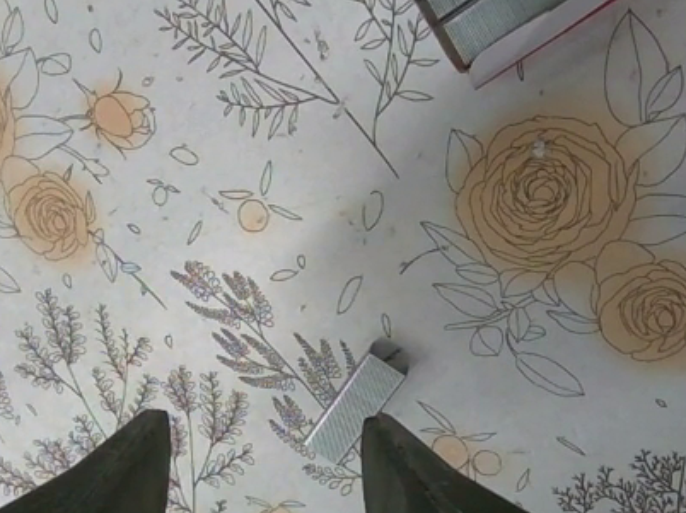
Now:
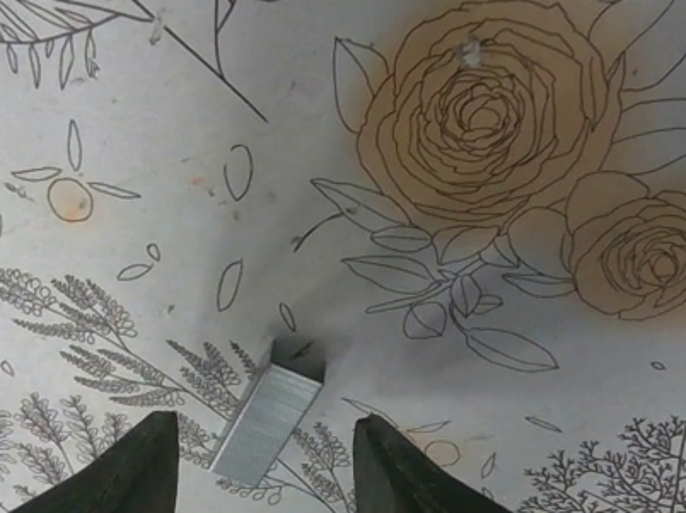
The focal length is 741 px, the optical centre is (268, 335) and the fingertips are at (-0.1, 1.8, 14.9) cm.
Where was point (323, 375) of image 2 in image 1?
[405, 378]
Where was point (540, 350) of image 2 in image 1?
[570, 377]
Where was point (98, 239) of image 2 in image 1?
[264, 247]
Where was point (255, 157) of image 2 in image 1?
[385, 201]
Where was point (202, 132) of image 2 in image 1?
[353, 179]
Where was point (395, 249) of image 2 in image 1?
[471, 281]
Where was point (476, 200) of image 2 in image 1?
[533, 250]
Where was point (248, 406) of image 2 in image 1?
[341, 398]
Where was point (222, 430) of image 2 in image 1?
[318, 417]
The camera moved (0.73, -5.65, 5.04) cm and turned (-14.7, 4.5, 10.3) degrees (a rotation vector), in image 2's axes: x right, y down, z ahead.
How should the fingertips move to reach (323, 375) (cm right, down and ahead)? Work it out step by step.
Same point in image 1: (405, 378)
Lens distortion: small
With the camera's turn undone = (405, 378) rotated by (14.7, -4.5, -10.3) degrees = (336, 167)
Parallax in y = 167 − 375 = -208 px
Pixels from centre = 167 − 335 = -168 px
Depth = (focal length × move down − pixels from centre × move ahead) ÷ parallax = (741 × (-5.65) − (-168) × 5.04) ÷ (-208) = (-4186.65 − (-846.72)) ÷ (-208) = -3339.93 ÷ (-208) = 16.1 cm
Right of the camera = (x − centre x) × depth ÷ focal length = (323 − 268) × 16.1 ÷ 741 = 1.2 cm
Down from the camera = (y − centre y) × depth ÷ focal length = (375 − 335) × 16.1 ÷ 741 = 0.9 cm
Offset = (right, down, depth) − fingertips = (1.2, 0.9, 16.1) − (-0.1, 1.8, 14.9) = (1.3, -0.9, 1.2) cm
Between the fingers? maybe
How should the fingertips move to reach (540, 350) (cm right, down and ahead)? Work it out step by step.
Same point in image 1: (570, 377)
Lens distortion: small
With the camera's turn undone = (570, 377) rotated by (14.7, -4.5, -10.3) degrees = (497, 137)
Parallax in y = 137 − 350 = -213 px
Pixels from centre = 137 − 335 = -198 px
Depth = (focal length × move down − pixels from centre × move ahead) ÷ parallax = (741 × (-5.65) − (-198) × 5.04) ÷ (-213) = (-4186.65 − (-997.92)) ÷ (-213) = -3188.73 ÷ (-213) = 15.0 cm
Right of the camera = (x − centre x) × depth ÷ focal length = (540 − 268) × 15.0 ÷ 741 = 5.5 cm
Down from the camera = (y − centre y) × depth ÷ focal length = (350 − 335) × 15.0 ÷ 741 = 0.3 cm
Offset = (right, down, depth) − fingertips = (5.5, 0.3, 15.0) − (-0.1, 1.8, 14.9) = (5.6, -1.5, 0.1) cm
Between the fingers? no
